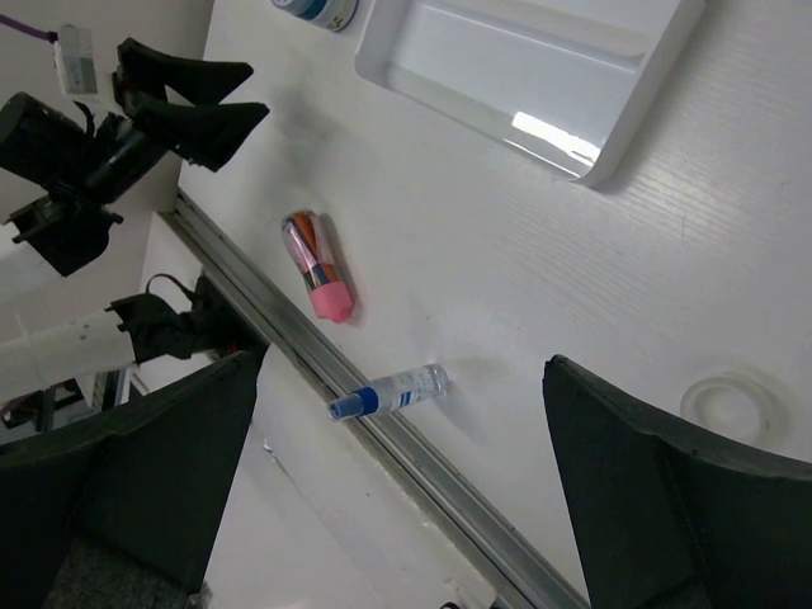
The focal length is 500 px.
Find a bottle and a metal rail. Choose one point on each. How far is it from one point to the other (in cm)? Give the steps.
Bottle: pixel (395, 392), depth: about 43.3 cm
Metal rail: pixel (419, 444), depth: about 52.0 cm
Gap in the image plane: about 7.4 cm
Depth gap = 52.0 - 43.3 = 8.7 cm
Distance = sqrt(gap in the image plane^2 + depth gap^2) = sqrt(7.4^2 + 8.7^2) = 11.4 cm
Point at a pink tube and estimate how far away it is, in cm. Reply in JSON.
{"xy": [319, 263], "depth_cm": 54.6}
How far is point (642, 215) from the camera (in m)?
0.356
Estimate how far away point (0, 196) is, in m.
0.708
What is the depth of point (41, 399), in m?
1.433
